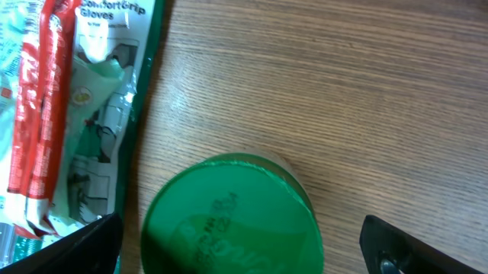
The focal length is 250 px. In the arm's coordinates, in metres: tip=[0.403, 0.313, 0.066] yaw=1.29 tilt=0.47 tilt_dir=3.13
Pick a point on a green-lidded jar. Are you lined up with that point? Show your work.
Green-lidded jar: at (231, 221)
Going straight down, the gripper lands at: (241, 227)
Error right in the image ≈ -0.001 m
Error up in the image ≈ 0.006 m
Image right, in the arm's axes = (cos(yaw), sin(yaw)) = (cos(1.29), sin(1.29)) = (0.277, 0.961)
Image up, in the arm's axes = (-sin(yaw), cos(yaw)) = (-0.961, 0.277)
Move = error right × image right + error up × image up = -0.001 × (0.277, 0.961) + 0.006 × (-0.961, 0.277) = (-0.006, 0.001) m
Goal = tip + move = (0.403, 0.313) + (-0.006, 0.001) = (0.397, 0.314) m
Length of the move = √((-0.006)² + 0.001²) = 0.006 m
Lined up (within 0.02 m)? 0.006 < 0.02, so yes
